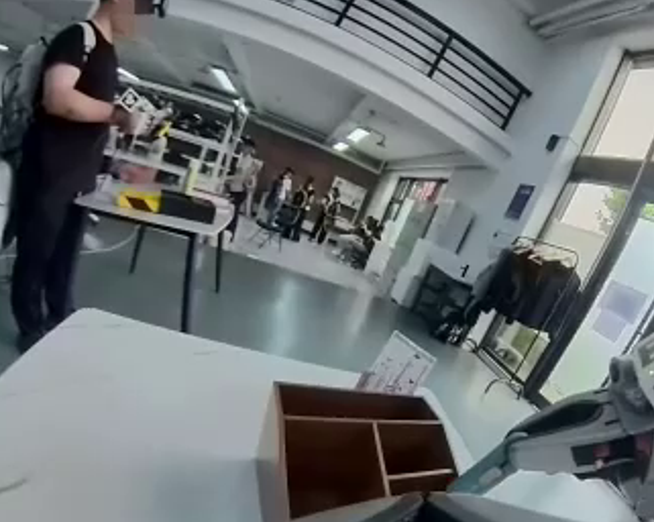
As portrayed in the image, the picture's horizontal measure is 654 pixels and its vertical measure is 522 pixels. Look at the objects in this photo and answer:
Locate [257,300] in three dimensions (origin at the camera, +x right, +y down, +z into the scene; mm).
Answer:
(-617, 336, 2803)

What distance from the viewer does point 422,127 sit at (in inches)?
164.29

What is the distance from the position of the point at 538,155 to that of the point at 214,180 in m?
3.892

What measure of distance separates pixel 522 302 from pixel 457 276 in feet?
4.006

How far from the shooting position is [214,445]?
329mm

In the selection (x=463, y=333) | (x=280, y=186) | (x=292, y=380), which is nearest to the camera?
(x=292, y=380)

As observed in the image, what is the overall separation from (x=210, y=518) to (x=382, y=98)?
403.9 cm

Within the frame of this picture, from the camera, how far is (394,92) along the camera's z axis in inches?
138.51

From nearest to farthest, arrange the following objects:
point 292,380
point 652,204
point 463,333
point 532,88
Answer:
1. point 292,380
2. point 652,204
3. point 463,333
4. point 532,88

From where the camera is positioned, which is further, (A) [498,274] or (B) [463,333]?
(B) [463,333]

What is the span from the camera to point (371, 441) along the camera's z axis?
0.269 metres

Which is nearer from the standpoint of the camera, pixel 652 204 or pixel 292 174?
pixel 652 204

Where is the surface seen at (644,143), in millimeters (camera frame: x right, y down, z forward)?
(3095, -1500, 2174)

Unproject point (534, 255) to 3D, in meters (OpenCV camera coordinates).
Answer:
(1.958, -0.140, 2.564)

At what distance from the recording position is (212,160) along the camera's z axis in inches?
156.99

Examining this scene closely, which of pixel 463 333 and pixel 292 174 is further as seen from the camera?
pixel 292 174

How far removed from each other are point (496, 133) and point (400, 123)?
1.376 metres

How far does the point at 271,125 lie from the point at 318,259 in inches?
102.67

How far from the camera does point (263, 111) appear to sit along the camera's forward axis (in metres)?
5.686

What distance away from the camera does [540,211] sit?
3051 millimetres

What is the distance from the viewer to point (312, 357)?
211.8cm

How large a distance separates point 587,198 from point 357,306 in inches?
115.68

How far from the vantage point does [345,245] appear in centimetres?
523.3
